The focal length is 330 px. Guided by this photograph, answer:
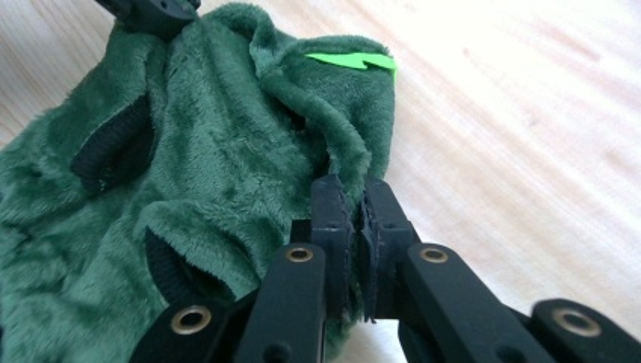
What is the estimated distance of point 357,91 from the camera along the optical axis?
11.3cm

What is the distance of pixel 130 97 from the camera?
0.384 ft

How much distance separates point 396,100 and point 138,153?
12.7 cm

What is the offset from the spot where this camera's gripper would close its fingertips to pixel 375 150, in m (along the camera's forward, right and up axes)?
(0.001, 0.010, 0.017)

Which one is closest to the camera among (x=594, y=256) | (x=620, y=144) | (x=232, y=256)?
(x=232, y=256)

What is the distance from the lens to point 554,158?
16.0 cm

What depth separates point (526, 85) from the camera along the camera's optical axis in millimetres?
178

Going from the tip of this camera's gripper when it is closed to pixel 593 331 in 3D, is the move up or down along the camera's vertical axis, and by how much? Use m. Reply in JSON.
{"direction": "down", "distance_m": 0.017}

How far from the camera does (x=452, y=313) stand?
0.054 meters

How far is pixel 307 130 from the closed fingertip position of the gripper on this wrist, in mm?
29

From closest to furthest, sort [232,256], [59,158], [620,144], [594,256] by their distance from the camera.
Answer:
1. [232,256]
2. [59,158]
3. [594,256]
4. [620,144]

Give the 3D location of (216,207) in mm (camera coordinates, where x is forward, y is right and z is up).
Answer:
(103, -32, -8)

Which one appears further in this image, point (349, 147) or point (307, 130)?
point (307, 130)

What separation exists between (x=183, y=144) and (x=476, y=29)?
18.1 cm

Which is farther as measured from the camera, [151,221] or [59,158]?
[59,158]

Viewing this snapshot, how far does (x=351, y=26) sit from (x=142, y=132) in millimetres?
138

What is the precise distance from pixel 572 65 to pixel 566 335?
190 mm

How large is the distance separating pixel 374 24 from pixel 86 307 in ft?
0.647

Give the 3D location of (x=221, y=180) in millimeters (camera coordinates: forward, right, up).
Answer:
(111, -33, 0)

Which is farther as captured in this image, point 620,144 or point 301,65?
point 620,144

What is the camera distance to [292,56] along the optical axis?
126 millimetres

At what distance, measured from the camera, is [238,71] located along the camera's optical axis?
0.426ft

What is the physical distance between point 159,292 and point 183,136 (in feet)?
0.184

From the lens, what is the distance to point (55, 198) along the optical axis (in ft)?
0.387

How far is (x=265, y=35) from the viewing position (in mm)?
141

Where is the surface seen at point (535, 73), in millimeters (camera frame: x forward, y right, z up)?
(182, 120, 60)

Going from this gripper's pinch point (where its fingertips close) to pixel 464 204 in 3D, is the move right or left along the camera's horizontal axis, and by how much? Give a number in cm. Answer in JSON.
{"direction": "right", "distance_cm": 5.8}
